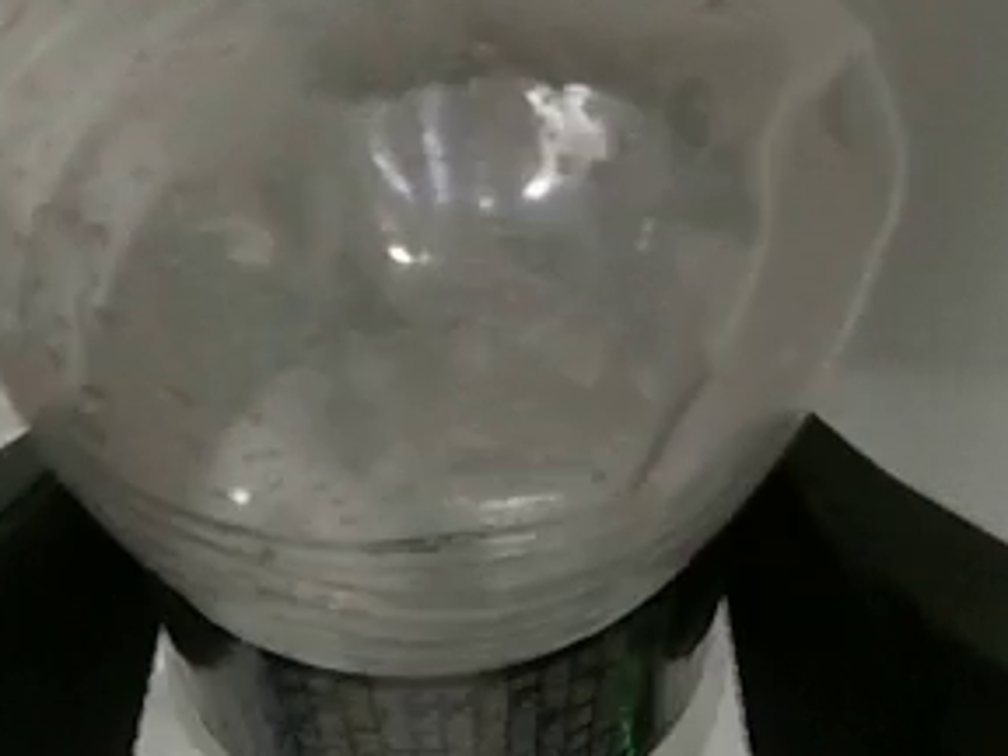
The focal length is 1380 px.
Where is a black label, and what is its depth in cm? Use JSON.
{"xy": [379, 754], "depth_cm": 10.8}
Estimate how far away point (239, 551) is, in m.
0.101
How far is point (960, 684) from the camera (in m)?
0.065
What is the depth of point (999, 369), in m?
0.158
